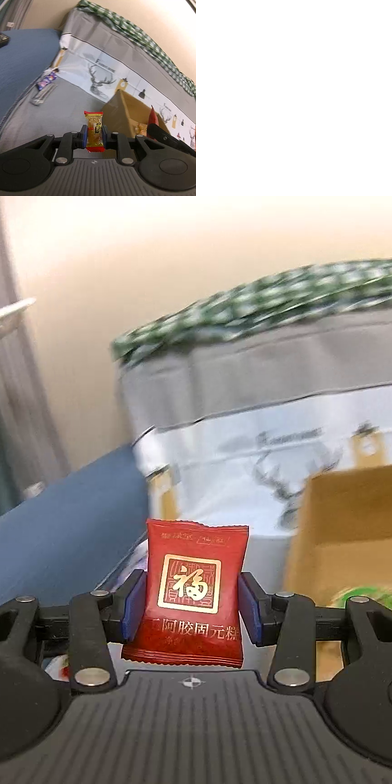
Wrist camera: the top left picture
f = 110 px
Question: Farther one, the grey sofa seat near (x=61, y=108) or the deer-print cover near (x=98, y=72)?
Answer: The deer-print cover.

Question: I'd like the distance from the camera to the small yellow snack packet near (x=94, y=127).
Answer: ~15.2 cm.

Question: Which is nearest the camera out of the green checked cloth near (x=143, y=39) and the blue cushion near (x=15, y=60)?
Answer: The blue cushion.

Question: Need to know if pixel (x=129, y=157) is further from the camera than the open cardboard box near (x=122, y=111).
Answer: No.

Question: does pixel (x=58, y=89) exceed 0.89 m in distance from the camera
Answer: No.

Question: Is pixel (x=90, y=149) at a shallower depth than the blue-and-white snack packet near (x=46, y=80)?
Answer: Yes.

